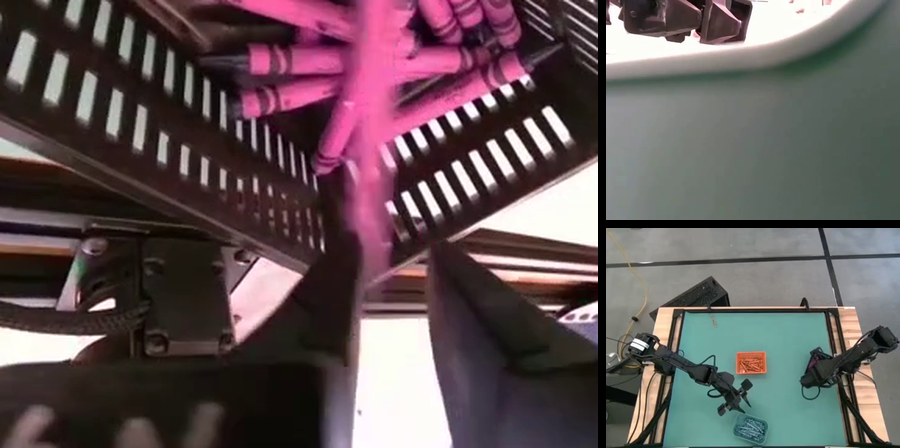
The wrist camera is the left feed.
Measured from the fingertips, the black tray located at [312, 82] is 8.1 cm away.
